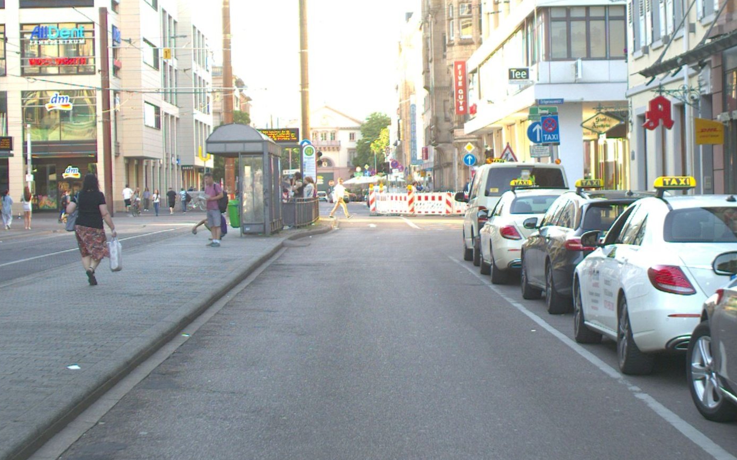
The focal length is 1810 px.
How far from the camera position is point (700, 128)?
133 ft

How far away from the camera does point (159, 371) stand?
1513 cm

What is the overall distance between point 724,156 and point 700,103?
1200mm

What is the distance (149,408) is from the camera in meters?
12.7

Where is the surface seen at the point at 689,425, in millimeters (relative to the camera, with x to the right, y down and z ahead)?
(2098, 1271, 11839)

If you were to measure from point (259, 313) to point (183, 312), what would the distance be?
6.77 ft

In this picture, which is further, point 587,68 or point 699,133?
point 587,68

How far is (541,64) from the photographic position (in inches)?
2685

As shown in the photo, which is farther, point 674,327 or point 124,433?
point 674,327

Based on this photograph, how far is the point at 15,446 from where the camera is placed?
9.87 metres

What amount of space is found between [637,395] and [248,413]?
3040mm

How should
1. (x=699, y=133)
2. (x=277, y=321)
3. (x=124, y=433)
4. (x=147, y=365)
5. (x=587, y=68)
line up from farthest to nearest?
1. (x=587, y=68)
2. (x=699, y=133)
3. (x=277, y=321)
4. (x=147, y=365)
5. (x=124, y=433)

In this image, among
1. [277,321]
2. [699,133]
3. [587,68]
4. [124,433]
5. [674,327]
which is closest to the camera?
[124,433]

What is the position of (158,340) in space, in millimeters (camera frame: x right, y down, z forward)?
(-1917, 1007, 16538)

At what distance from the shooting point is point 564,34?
6137 centimetres

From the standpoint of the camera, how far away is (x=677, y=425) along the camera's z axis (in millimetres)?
11810

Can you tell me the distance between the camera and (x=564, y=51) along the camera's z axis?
201 feet

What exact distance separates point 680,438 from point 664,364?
3.09 meters

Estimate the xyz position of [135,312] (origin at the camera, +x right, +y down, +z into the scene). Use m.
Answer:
(-2.61, 0.91, 20.26)

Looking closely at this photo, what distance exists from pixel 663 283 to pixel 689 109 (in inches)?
924

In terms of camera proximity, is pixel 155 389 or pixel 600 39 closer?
pixel 155 389

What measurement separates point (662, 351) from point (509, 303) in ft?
32.5

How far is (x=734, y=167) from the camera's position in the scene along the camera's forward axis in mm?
34409
